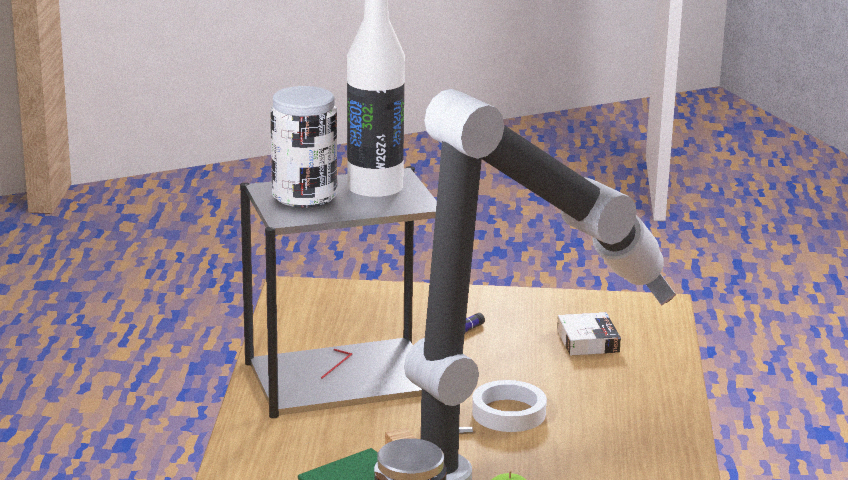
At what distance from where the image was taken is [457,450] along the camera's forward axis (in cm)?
220.5

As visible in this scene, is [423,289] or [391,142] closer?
[391,142]

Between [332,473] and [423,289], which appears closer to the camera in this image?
[332,473]

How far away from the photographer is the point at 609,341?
257.4 centimetres

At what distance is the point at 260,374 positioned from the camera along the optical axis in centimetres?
248.5

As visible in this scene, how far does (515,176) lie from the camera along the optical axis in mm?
2091

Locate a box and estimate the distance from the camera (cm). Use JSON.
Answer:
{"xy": [588, 333], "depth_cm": 258.2}

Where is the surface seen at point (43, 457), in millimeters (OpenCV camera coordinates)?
(-787, 450, 3683)

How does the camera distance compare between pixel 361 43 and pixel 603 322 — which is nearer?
pixel 361 43

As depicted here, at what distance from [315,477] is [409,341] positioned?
1.430 ft

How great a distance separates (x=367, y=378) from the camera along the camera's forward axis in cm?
247.9

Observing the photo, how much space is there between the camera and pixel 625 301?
2.74m

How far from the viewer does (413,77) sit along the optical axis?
17.672 feet

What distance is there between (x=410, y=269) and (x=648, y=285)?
1.302 feet

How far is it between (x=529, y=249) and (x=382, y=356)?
2.17m

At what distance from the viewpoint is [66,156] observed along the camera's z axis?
496.2 cm

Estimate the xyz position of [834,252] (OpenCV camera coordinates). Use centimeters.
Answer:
(108.2, 3.3, 469.6)

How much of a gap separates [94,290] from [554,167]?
2.51 meters
